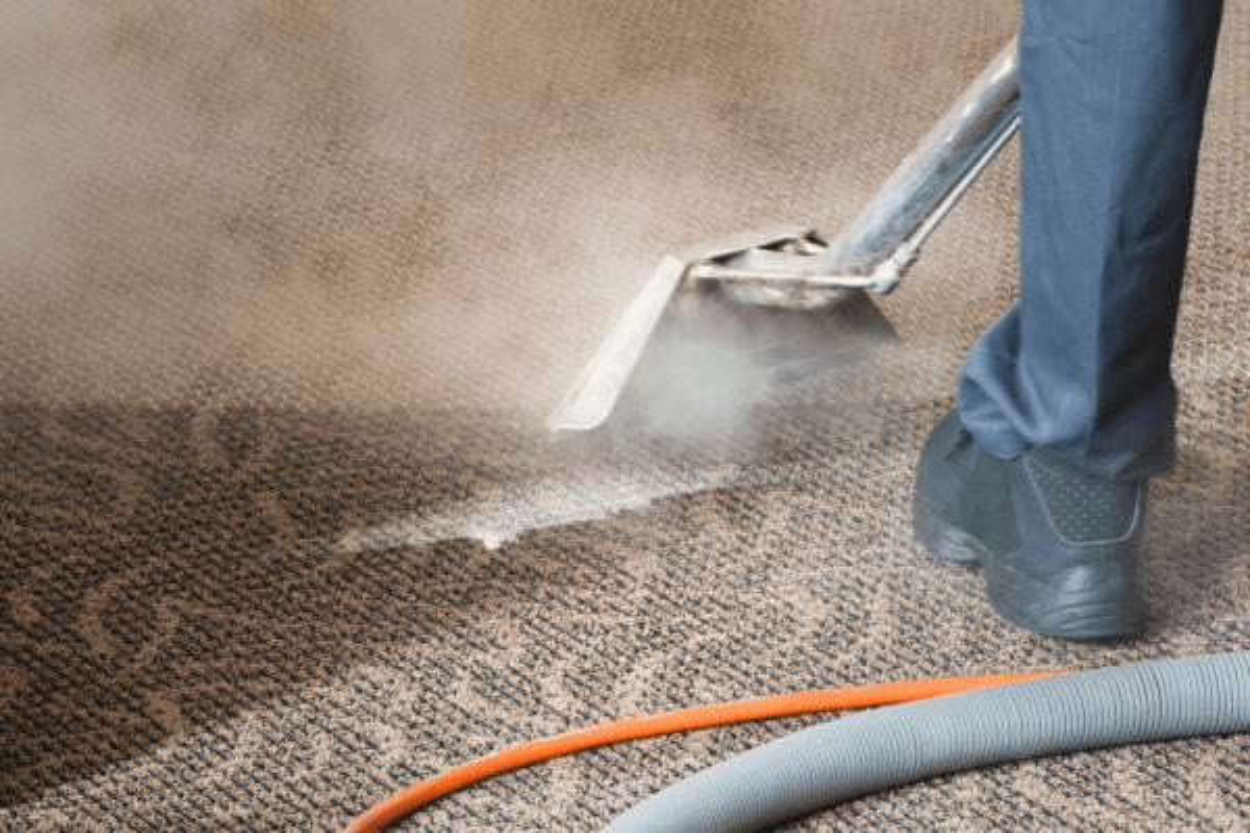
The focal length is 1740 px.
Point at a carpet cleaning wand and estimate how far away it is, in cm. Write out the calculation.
Location: (805, 253)
Opposite edges: (546, 423), (1017, 119)
Size in pixels = √((1017 - 546)² + (423 - 119)²) = 561 px
True size ≈ 46.4 cm
Distance = focal length · true size / size in pixels = 1740 · 46.4 / 561 = 143.9 cm
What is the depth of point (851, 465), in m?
1.473
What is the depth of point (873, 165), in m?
1.749
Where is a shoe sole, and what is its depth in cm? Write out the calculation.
Location: (1034, 592)
Opposite edges: (913, 529), (1138, 632)
Size in pixels = √((1138 - 913)² + (632 - 529)²) = 247 px
True size ≈ 18.7 cm
Distance = focal length · true size / size in pixels = 1740 · 18.7 / 247 = 131.7 cm
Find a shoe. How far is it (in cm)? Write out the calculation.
Location: (1034, 536)
Opposite edges: (921, 461), (1144, 609)
Size in pixels = √((1144 - 921)² + (609 - 461)²) = 268 px
True size ≈ 20.2 cm
Distance = focal length · true size / size in pixels = 1740 · 20.2 / 268 = 131.1 cm
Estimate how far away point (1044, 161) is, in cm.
118.8
